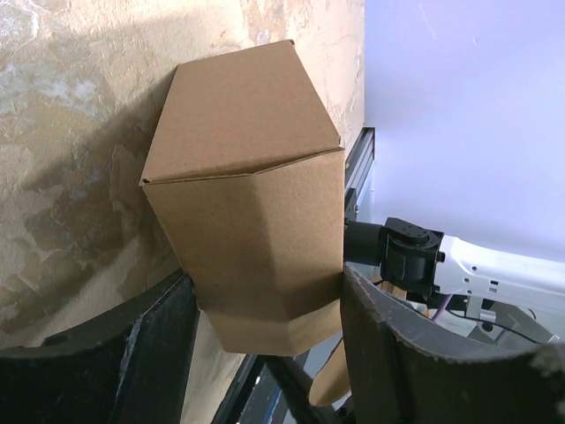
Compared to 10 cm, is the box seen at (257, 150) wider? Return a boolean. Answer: false
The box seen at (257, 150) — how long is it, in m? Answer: 0.148 m
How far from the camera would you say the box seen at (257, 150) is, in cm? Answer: 10.9 cm
